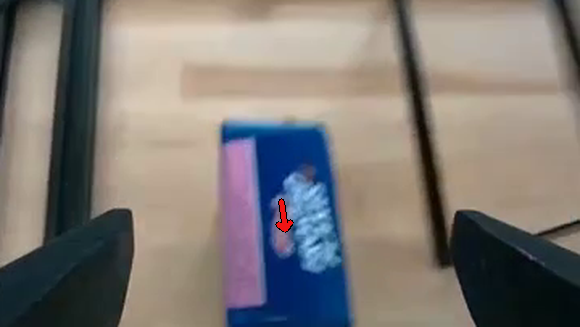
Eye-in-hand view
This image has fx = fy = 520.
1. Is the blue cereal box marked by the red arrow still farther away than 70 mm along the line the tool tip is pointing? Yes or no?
No.
